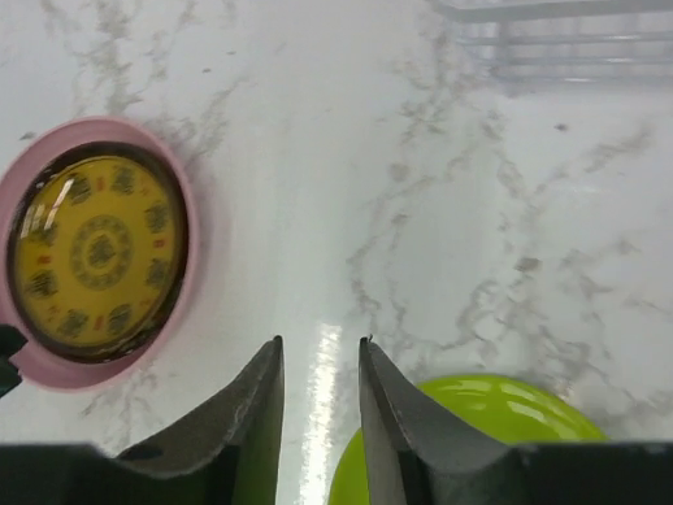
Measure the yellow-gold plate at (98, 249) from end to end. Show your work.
True size: about 15.5 cm
Edges: (98, 143), (98, 361)
Size in pixels = 361 - 143 = 218 px
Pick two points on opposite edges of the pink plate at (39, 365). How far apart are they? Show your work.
True size: about 19.2 cm
Edges: (87, 118), (87, 387)
Size in pixels = 387 - 118 = 269 px
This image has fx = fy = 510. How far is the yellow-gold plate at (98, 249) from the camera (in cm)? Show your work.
Depth = focal length * true size / size in pixels = 510 * 15.5 / 218 = 36.3 cm
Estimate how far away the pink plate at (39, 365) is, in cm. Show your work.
Depth = focal length * true size / size in pixels = 510 * 19.2 / 269 = 36.4 cm
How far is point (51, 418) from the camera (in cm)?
38.1
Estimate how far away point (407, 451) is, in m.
0.073
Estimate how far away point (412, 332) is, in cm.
30.3
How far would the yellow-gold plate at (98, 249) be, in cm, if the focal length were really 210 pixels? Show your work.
Depth = focal length * true size / size in pixels = 210 * 15.5 / 218 = 14.9 cm
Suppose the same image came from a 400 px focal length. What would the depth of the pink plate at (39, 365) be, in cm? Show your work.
Depth = focal length * true size / size in pixels = 400 * 19.2 / 269 = 28.6 cm
